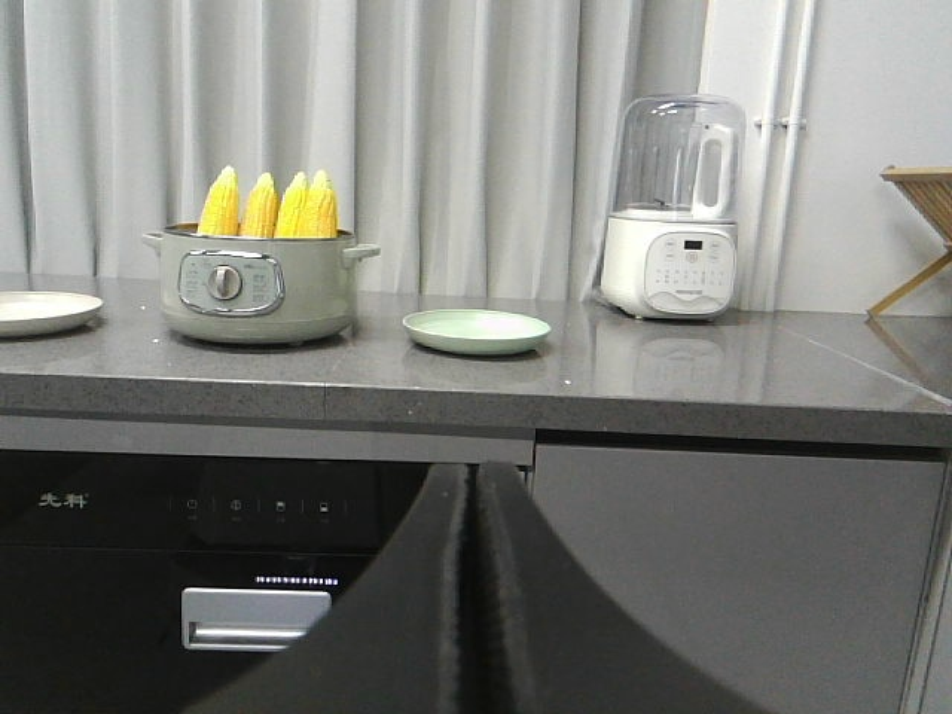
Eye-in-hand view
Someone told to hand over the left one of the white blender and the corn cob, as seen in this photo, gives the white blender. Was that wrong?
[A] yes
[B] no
[A] yes
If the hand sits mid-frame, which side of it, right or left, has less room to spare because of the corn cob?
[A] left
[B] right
[A] left
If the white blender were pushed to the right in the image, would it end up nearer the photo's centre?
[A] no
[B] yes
[A] no
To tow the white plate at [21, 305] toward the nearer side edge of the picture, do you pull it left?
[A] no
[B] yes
[B] yes
